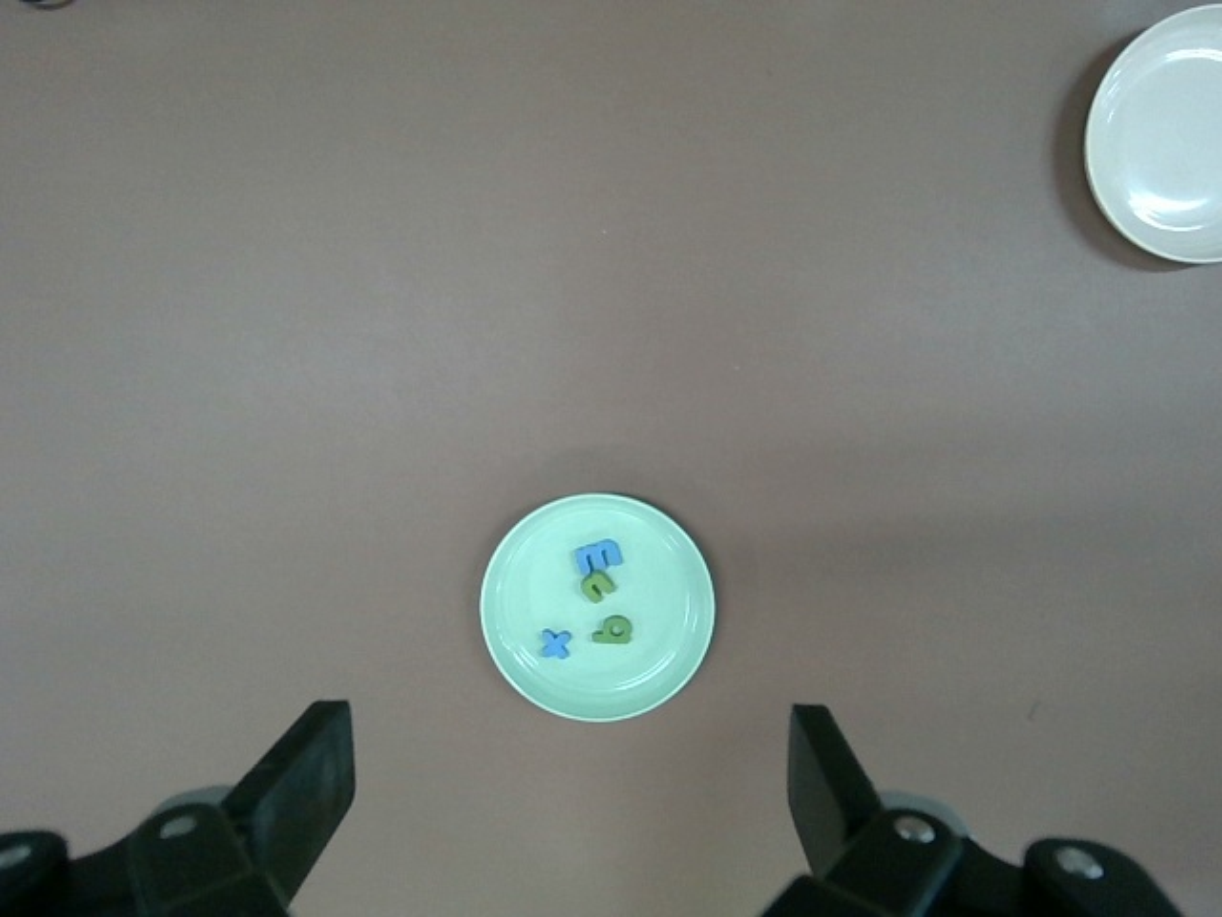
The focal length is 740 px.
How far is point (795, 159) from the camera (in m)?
0.618
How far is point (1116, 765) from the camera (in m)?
0.667
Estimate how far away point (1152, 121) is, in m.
0.600
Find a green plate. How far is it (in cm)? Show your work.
Location: (604, 673)
Endpoints: (482, 608), (713, 608)
Span in the image = 713 - 482 = 231 px
True span ≈ 19.8 cm
Depth = focal length × true span / span in the image = 740 × 19.8 / 231 = 63.4 cm
